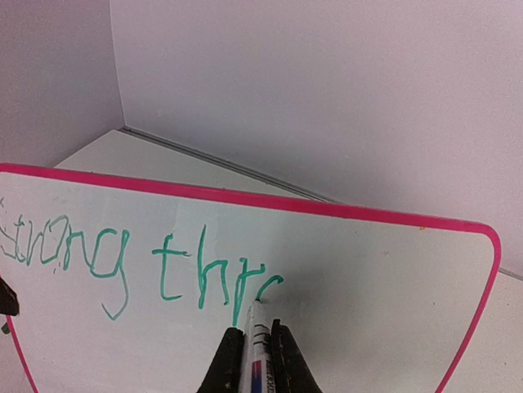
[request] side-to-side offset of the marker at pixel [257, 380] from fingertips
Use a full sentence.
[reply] I need to move sideways to line up with the marker at pixel [257, 380], and the move is 0.2 centimetres left.
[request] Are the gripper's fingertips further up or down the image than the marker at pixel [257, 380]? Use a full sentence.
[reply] The gripper's fingertips are further up in the image.
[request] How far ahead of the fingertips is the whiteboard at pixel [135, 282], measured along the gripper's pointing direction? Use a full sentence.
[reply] Moving straight along its axis, the tool tip reaches the level of the whiteboard after 4.1 centimetres.
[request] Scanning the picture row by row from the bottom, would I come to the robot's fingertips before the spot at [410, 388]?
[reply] No.
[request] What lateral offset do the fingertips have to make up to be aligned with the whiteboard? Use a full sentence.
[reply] The arm's lateral step to align the jaws with the whiteboard is 6.6 centimetres left.
